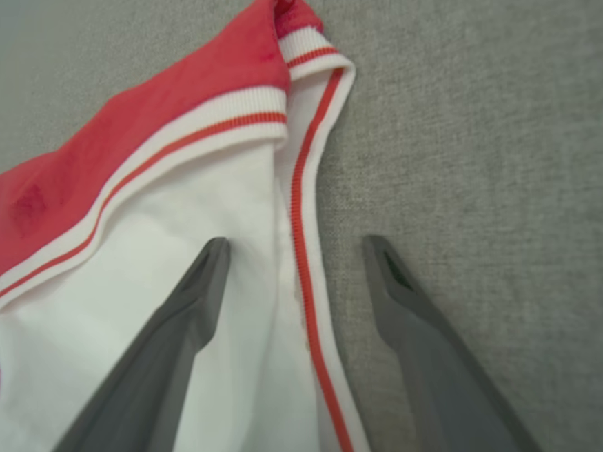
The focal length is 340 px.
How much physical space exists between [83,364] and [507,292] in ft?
0.451

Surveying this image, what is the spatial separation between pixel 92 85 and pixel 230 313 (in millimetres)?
154

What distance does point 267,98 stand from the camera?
9.1 centimetres

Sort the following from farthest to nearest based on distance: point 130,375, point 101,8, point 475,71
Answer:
1. point 101,8
2. point 475,71
3. point 130,375

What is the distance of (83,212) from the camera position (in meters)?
0.134

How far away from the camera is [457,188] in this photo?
8.2cm

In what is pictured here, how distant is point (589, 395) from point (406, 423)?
0.037 metres

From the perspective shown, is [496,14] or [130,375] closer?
[130,375]

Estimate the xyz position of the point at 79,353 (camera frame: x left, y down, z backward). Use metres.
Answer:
(0.083, 0.048, -0.122)

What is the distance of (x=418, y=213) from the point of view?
8.6 cm

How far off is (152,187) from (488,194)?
9.5 centimetres

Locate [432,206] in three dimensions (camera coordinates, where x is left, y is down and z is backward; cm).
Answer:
(-3.2, -0.5, -8.4)

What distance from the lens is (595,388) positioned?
0.067 metres

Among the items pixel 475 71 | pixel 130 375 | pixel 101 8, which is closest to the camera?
pixel 130 375

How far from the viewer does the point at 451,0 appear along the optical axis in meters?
0.090

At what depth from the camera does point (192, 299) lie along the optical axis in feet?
0.259

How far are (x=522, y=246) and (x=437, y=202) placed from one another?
20mm

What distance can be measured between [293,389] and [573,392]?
6.1 centimetres

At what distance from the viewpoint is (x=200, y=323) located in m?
0.079

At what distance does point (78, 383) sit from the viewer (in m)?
0.118

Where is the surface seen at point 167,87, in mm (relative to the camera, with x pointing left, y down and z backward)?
(45, -47, -111)

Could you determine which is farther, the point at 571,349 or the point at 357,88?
the point at 357,88

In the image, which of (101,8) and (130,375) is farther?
(101,8)
